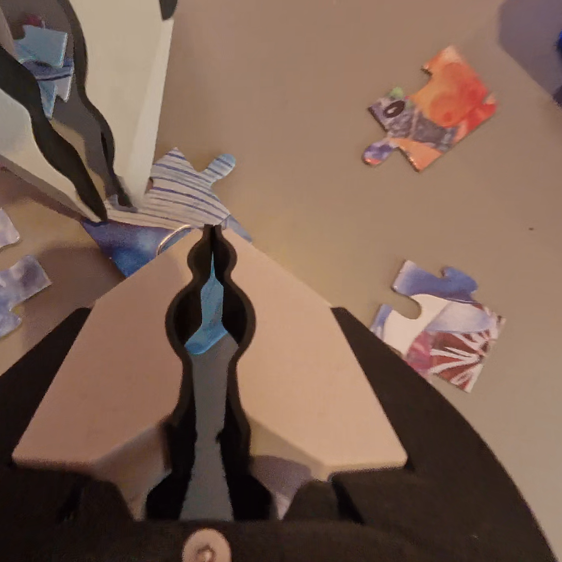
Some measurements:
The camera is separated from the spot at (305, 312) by 10 centimetres.
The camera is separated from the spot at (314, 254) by 17 centimetres.
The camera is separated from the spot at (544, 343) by 19 centimetres.
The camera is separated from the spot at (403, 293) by 18 centimetres.
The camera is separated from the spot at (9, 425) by 6 centimetres.
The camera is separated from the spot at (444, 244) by 18 centimetres.
